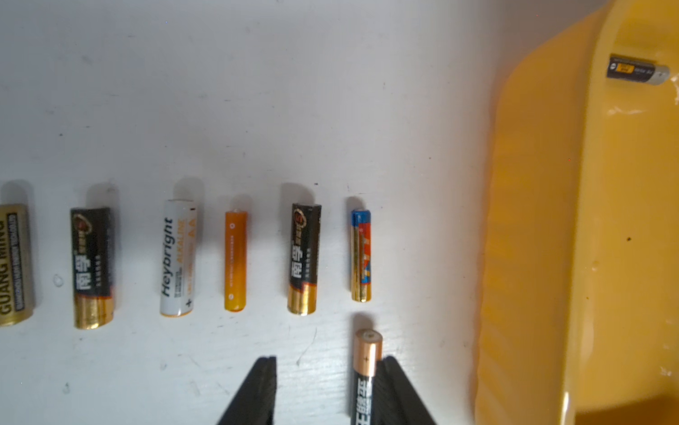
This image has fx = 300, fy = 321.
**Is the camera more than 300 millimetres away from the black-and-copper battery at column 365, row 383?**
No.

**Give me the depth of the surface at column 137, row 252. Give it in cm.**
14.1 centimetres.

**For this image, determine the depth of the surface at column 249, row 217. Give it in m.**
0.148 metres.

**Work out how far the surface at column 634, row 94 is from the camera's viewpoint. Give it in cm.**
17.3 centimetres.

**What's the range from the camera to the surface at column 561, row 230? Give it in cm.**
11.1 centimetres.

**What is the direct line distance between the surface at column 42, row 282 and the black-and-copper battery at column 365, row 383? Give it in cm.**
15.8 centimetres.

